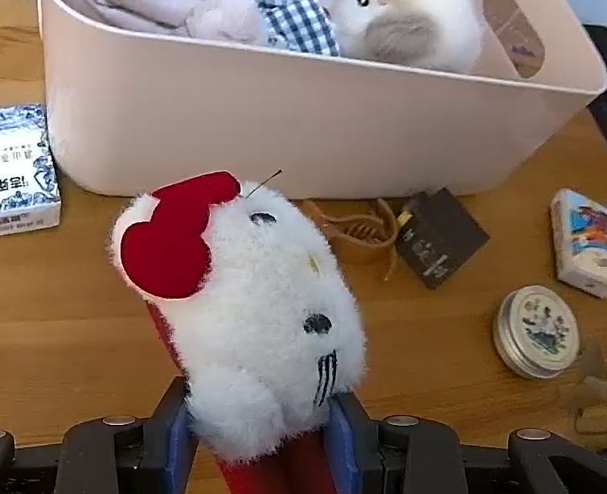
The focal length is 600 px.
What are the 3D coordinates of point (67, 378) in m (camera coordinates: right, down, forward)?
(-0.102, 0.057, 0.240)

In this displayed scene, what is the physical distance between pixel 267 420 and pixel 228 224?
0.040 metres

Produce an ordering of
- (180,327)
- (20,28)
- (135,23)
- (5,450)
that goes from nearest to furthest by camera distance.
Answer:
(5,450)
(180,327)
(135,23)
(20,28)

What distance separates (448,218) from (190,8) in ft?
0.591

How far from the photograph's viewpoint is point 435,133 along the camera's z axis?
0.917 feet

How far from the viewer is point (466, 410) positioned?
0.995 ft

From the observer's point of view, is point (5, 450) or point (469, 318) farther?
point (469, 318)

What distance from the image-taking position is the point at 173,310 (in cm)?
11.7

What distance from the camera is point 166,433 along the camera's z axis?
103 mm

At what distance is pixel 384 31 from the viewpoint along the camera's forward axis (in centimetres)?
27.2

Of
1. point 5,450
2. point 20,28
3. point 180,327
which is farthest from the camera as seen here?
point 20,28

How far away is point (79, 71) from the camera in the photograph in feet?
0.681

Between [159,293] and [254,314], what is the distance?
0.019 meters

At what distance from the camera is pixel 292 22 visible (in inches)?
11.04

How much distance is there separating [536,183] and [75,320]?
33.7 centimetres

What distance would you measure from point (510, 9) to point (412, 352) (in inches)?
9.67

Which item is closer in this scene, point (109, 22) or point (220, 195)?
point (220, 195)

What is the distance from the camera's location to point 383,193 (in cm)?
33.1

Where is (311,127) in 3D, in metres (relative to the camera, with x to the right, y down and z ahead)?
(0.004, -0.051, 0.255)

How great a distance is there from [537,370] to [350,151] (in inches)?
6.37

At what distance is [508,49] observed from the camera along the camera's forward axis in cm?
38.2

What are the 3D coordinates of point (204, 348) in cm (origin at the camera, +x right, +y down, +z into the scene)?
(-1.9, 2.0, 11.5)

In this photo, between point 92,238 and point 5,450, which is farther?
point 92,238
